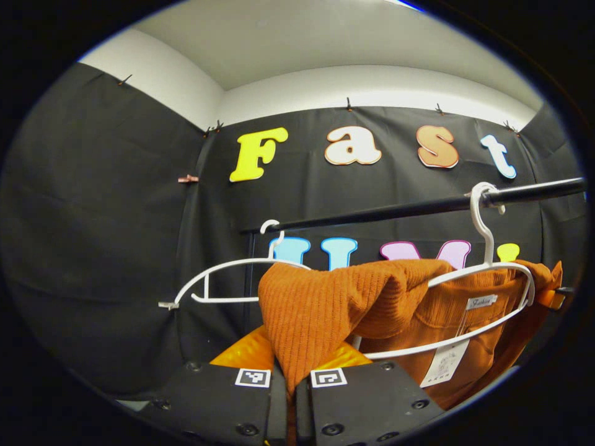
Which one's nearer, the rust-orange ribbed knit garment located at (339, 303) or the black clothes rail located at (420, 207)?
rust-orange ribbed knit garment
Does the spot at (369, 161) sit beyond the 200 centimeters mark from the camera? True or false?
False.
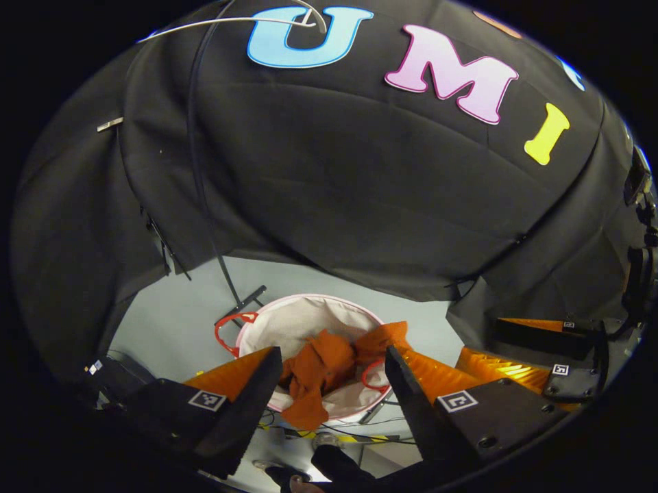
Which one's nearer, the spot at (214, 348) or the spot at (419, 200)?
spot at (419, 200)
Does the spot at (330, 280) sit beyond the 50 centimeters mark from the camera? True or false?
True.
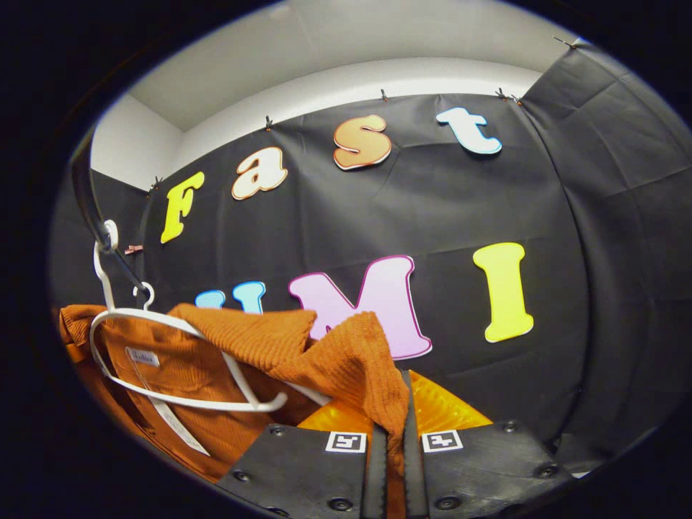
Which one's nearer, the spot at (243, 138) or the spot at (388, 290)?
spot at (388, 290)
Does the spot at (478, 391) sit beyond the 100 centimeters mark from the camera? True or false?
False.
